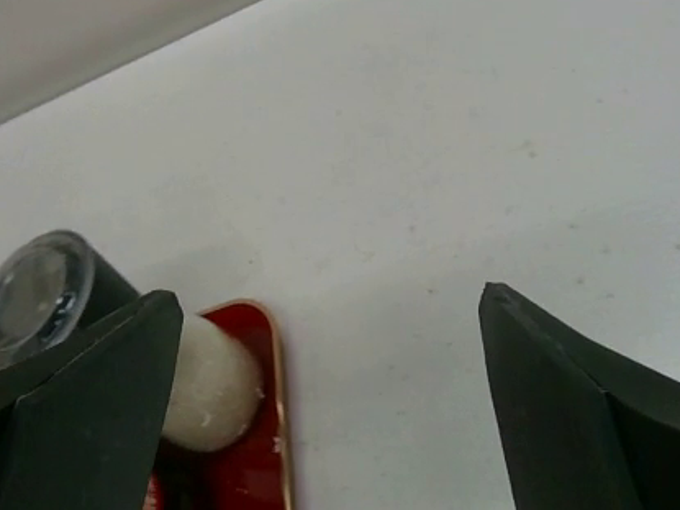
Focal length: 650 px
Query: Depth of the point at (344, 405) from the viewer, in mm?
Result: 321 mm
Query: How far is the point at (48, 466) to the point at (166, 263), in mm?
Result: 346 mm
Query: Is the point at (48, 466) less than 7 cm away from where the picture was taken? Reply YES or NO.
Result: NO
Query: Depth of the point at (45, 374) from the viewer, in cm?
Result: 9.4 cm
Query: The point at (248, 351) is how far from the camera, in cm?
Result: 34.3 cm
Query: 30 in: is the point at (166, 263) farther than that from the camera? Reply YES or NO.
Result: NO
